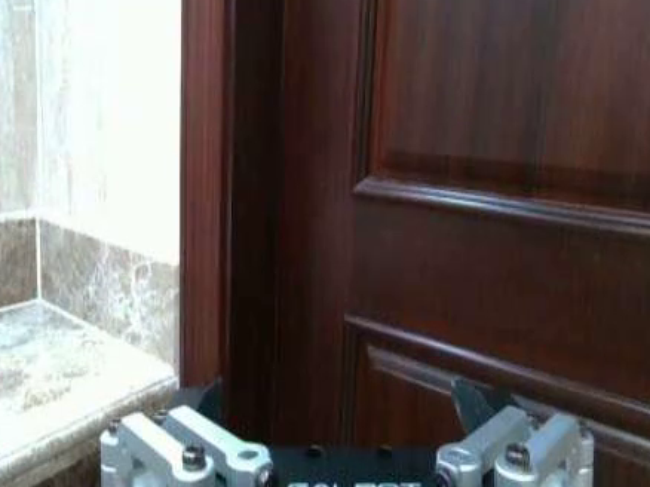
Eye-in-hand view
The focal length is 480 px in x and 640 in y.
- Range to the spot at pixel column 229, row 414? Give it in centimeters.
- About 64.2 cm.
- How far does the camera sit from the door @ column 548, row 92? Give it in centimeters.
- About 49.7 cm.
- Which of the two, the spot at pixel column 640, row 407 or the spot at pixel column 211, row 175, is further from the camera?
- The spot at pixel column 211, row 175.
- How long would a straight line from the spot at pixel column 640, row 407 to the spot at pixel column 318, row 282 be? Give it in centimeters.
- About 37.4 cm.
- From the camera's point of view, is the spot at pixel column 297, row 428 or the spot at pixel column 524, row 187 farther away?
- The spot at pixel column 297, row 428.
- Taking depth into account, what's the distance between the door @ column 548, row 92 and the spot at pixel column 297, row 428? Give it in centimeters.
- About 46.4 cm.
- Say the depth of the spot at pixel column 318, row 282. Give it in centimeters.
- About 66.1 cm.
